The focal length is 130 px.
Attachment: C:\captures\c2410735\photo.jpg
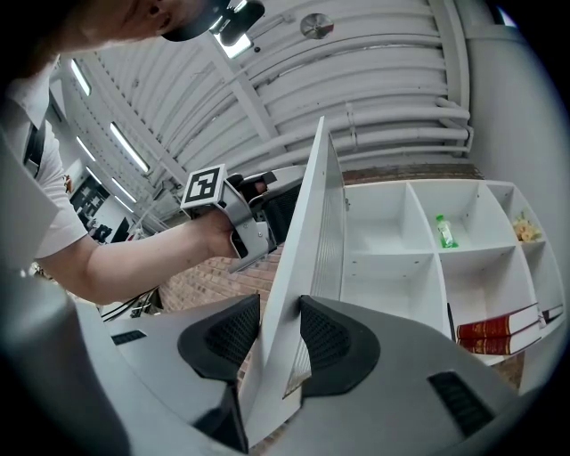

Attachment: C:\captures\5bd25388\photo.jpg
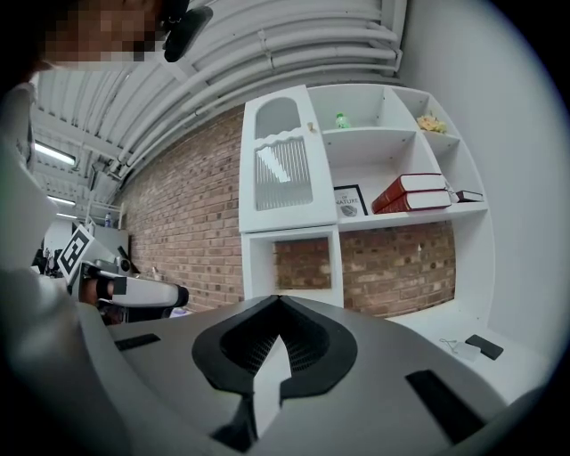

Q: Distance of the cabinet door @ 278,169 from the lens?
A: 416 millimeters
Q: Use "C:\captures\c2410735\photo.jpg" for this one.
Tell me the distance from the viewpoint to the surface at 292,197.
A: 210 millimeters
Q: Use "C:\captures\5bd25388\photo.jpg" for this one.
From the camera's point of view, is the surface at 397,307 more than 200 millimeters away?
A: yes
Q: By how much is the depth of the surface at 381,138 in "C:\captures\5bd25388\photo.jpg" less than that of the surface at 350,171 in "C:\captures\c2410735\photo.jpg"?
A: 708 millimeters
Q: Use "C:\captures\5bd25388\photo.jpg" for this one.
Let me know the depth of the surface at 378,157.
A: 497 millimeters
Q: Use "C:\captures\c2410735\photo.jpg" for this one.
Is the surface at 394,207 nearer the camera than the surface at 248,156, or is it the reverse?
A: the surface at 394,207
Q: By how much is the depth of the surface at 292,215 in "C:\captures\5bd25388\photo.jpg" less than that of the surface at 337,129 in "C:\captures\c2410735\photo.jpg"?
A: 465 millimeters
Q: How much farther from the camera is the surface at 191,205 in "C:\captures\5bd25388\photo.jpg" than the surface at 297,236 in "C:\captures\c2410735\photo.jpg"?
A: 813 millimeters
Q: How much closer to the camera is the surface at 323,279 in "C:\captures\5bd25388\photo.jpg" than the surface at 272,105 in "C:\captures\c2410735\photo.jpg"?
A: 451 millimeters
